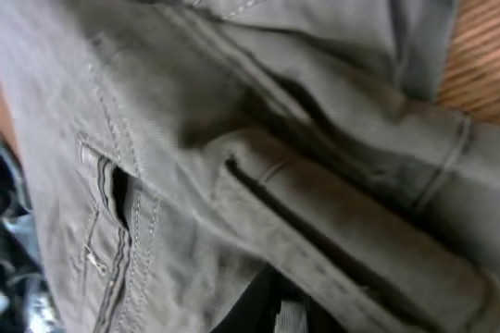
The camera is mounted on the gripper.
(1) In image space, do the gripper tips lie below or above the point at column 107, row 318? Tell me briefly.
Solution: In the picture, the gripper tips are above the point at column 107, row 318.
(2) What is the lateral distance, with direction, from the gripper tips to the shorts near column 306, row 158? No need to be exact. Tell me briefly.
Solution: 4 mm right, more or less.
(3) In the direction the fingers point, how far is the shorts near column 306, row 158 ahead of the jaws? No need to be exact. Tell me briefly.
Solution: 15 mm along the approach axis.
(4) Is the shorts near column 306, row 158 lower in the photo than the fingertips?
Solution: No.
